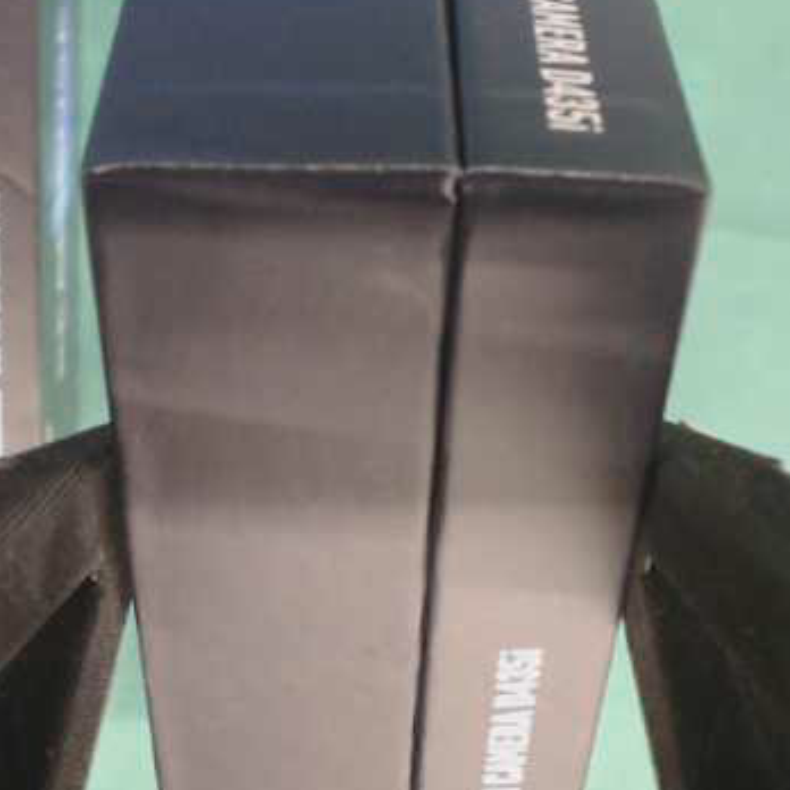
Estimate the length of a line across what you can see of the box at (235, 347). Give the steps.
True size ≈ 2.6 cm
Edges: (105, 347), (439, 347)
Size in pixels = 439 - 105 = 334 px
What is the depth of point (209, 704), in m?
0.149
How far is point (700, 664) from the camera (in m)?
0.131
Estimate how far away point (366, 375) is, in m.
0.117
